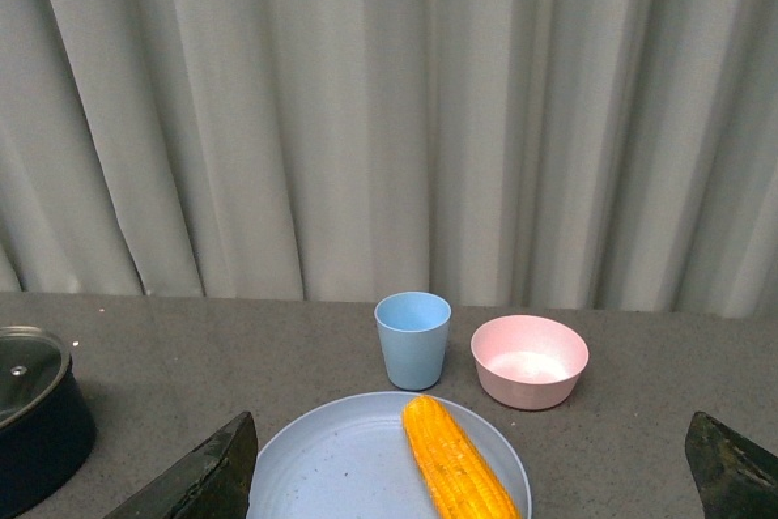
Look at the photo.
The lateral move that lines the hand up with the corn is 3.4 cm right.
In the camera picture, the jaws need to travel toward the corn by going down.
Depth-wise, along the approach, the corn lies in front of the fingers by 16.3 cm.
